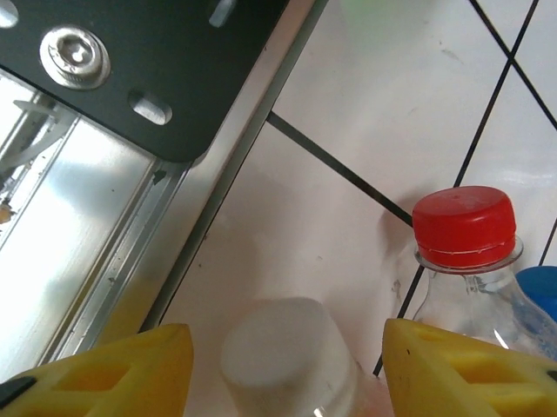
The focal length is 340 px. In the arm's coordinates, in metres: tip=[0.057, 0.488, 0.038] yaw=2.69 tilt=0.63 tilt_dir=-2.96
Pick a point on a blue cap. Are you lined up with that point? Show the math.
Blue cap: at (542, 291)
Spot straight below the gripper: (247, 309)
Gap right in the picture ~ 0.135 m
Gap up in the picture ~ -0.012 m (measured in the arm's xy plane; from this camera angle, the point appears above the landing spot)
Picture right, in the arm's axes = (cos(yaw), sin(yaw)) = (cos(2.69), sin(2.69)) = (-0.900, 0.436)
Picture up, in the arm's axes = (-sin(yaw), cos(yaw)) = (-0.436, -0.900)
Move = gap right * picture right + gap up * picture up = 0.135 * (-0.900, 0.436) + (-0.012) * (-0.436, -0.900) = (-0.116, 0.070) m
Goal = tip + move = (0.057, 0.488) + (-0.116, 0.070) = (-0.059, 0.558) m
Length of the move = sqrt((-0.116)**2 + 0.070**2) = 0.135 m
Lined up (within 0.02 m)? 0.135 >= 0.02, so no
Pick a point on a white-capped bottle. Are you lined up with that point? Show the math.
White-capped bottle: at (283, 352)
Spot straight below the gripper: (247, 309)
Gap right in the picture ~ 0.008 m
Gap up in the picture ~ -0.015 m
Picture right, in the arm's axes = (cos(yaw), sin(yaw)) = (cos(2.69), sin(2.69)) = (-0.900, 0.436)
Picture up, in the arm's axes = (-sin(yaw), cos(yaw)) = (-0.436, -0.900)
Move = gap right * picture right + gap up * picture up = 0.008 * (-0.900, 0.436) + (-0.015) * (-0.436, -0.900) = (-0.001, 0.017) m
Goal = tip + move = (0.057, 0.488) + (-0.001, 0.017) = (0.056, 0.505) m
Length of the move = sqrt((-0.001)**2 + 0.017**2) = 0.017 m
Lined up (within 0.02 m)? 0.017 < 0.02, so yes
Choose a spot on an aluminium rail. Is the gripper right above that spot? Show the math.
Aluminium rail: at (104, 252)
Spot straight below the gripper: (247, 309)
Gap right in the picture ~ -0.041 m
Gap up in the picture ~ 0.025 m
Picture right, in the arm's axes = (cos(yaw), sin(yaw)) = (cos(2.69), sin(2.69)) = (-0.900, 0.436)
Picture up, in the arm's axes = (-sin(yaw), cos(yaw)) = (-0.436, -0.900)
Move = gap right * picture right + gap up * picture up = -0.041 * (-0.900, 0.436) + 0.025 * (-0.436, -0.900) = (0.026, -0.040) m
Goal = tip + move = (0.057, 0.488) + (0.026, -0.040) = (0.083, 0.448) m
Length of the move = sqrt(0.026**2 + (-0.040)**2) = 0.048 m
Lined up (within 0.02 m)? 0.048 >= 0.02, so no
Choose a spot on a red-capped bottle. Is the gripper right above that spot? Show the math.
Red-capped bottle: at (463, 228)
Spot straight below the gripper: (247, 309)
Gap right in the picture ~ 0.051 m
Gap up in the picture ~ 0.027 m
Picture right, in the arm's axes = (cos(yaw), sin(yaw)) = (cos(2.69), sin(2.69)) = (-0.900, 0.436)
Picture up, in the arm's axes = (-sin(yaw), cos(yaw)) = (-0.436, -0.900)
Move = gap right * picture right + gap up * picture up = 0.051 * (-0.900, 0.436) + 0.027 * (-0.436, -0.900) = (-0.058, -0.002) m
Goal = tip + move = (0.057, 0.488) + (-0.058, -0.002) = (-0.001, 0.486) m
Length of the move = sqrt((-0.058)**2 + (-0.002)**2) = 0.058 m
Lined up (within 0.02 m)? 0.058 >= 0.02, so no
